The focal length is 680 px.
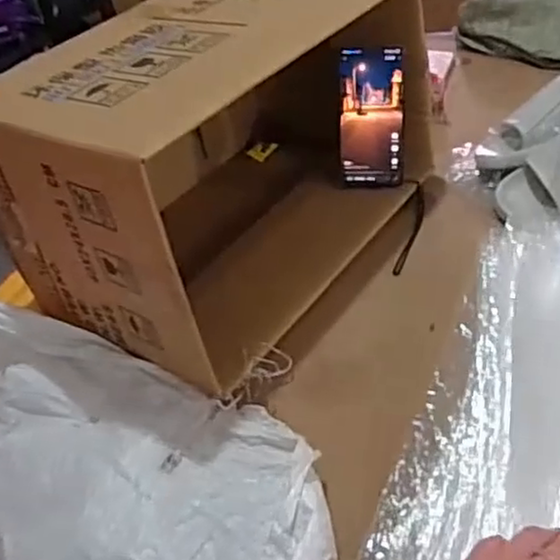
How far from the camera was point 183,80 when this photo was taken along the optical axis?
21.73 inches

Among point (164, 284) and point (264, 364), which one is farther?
point (264, 364)

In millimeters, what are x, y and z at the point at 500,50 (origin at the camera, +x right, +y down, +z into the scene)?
(359, -374, 1054)

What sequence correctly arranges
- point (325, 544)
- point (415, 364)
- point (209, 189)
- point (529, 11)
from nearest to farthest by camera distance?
point (325, 544) < point (415, 364) < point (209, 189) < point (529, 11)

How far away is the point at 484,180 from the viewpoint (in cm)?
78.7

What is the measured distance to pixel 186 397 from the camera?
62.0 cm

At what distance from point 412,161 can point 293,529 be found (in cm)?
45.4

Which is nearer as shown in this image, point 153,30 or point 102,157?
point 102,157

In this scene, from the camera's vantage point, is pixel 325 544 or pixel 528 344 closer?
pixel 325 544

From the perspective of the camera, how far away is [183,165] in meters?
0.866

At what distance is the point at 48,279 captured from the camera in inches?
27.25

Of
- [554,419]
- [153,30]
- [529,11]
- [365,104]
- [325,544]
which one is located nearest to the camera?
[325,544]

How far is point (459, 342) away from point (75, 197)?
13.96 inches

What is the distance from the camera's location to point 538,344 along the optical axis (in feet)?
1.836

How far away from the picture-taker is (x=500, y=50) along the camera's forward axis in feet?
3.458

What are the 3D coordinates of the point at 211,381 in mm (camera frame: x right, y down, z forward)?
(-58, 86, 595)

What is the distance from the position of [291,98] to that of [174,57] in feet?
1.085

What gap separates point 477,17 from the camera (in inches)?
41.75

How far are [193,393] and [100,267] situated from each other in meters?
0.137

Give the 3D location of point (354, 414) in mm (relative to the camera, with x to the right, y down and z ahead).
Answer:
(65, 114, 587)

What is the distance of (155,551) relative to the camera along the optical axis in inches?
20.62

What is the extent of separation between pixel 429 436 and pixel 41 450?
351 mm

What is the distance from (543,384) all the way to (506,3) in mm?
739
